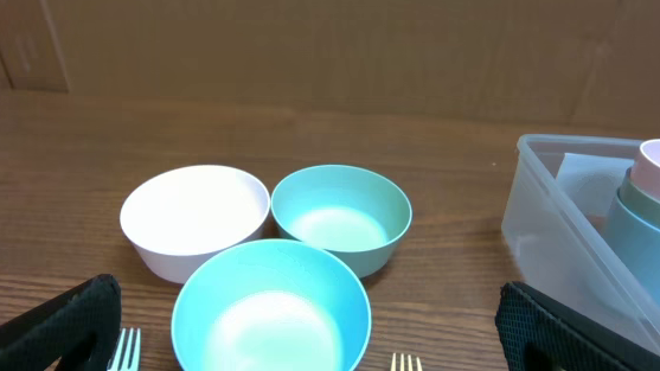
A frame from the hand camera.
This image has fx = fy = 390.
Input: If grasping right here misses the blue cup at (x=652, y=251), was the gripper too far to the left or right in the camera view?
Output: left
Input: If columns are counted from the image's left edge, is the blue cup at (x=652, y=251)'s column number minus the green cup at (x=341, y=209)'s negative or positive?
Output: positive
